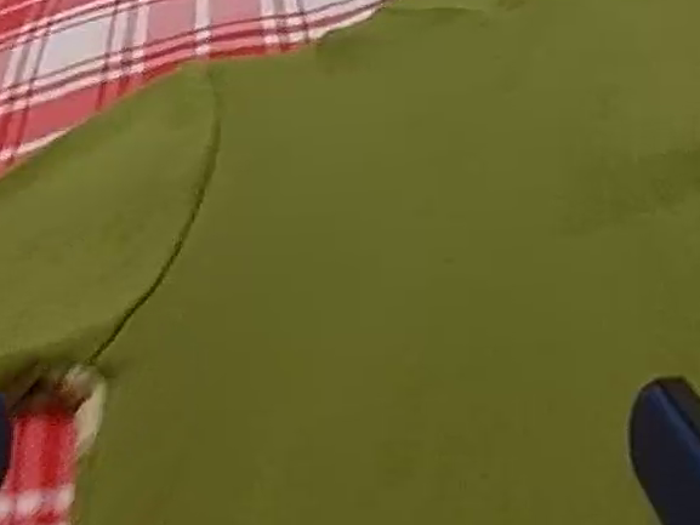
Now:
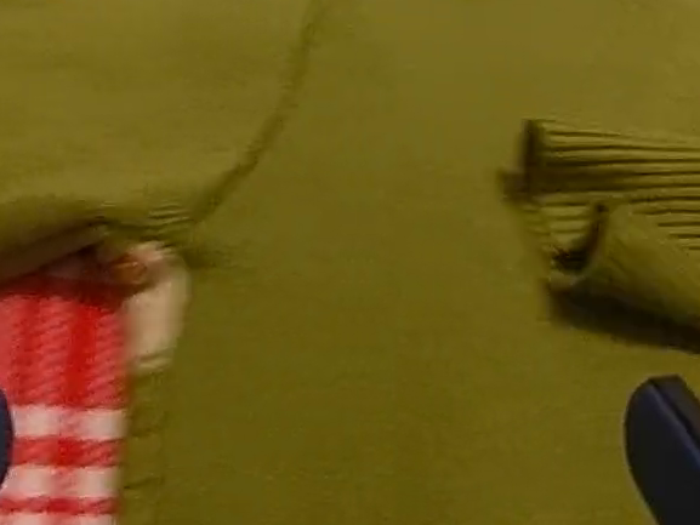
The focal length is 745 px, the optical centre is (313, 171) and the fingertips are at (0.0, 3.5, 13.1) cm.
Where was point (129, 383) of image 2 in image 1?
[75, 466]
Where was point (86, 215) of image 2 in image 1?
[30, 358]
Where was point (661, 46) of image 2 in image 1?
[552, 51]
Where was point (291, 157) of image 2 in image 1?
[186, 274]
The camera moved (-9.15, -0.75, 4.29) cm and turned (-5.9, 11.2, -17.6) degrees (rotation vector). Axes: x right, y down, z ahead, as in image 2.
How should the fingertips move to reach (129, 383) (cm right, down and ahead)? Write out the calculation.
Same point in image 1: (75, 466)
Lens distortion: too large to triangulate
Depth by eye ≈ 14.6 cm
Right of the camera ≈ -3.8 cm
Down from the camera ≈ 4.4 cm
From the fingertips = (right, down, depth) − fingertips = (-3.8, 4.4, 14.6) − (0.0, 3.5, 13.1) = (-3.8, 0.9, 1.5) cm
Between the fingers? maybe
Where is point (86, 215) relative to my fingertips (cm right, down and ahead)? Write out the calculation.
Same point in image 1: (30, 358)
Lens distortion: too large to triangulate
Depth by eye ≈ 15.6 cm
Right of the camera = (x − centre x) × depth ÷ focal length = (86 − 313) × 15.6 ÷ 745 = -4.8 cm
Down from the camera = (y − centre y) × depth ÷ focal length = (215 − 171) × 15.6 ÷ 745 = 0.9 cm
From the fingertips = (right, down, depth) − fingertips = (-4.8, 0.9, 15.6) − (0.0, 3.5, 13.1) = (-4.8, -2.6, 2.5) cm
Between the fingers? no
